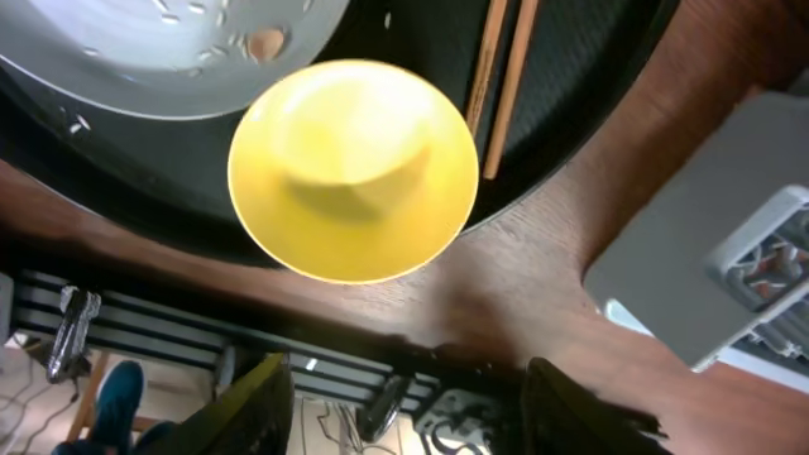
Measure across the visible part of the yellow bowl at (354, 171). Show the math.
True size: about 12.0 cm
Opposite edges: (228, 172), (478, 172)
Size in the image = 478 - 228 = 250 px
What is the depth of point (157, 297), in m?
0.269
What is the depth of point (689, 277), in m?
0.248
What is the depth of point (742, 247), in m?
0.229
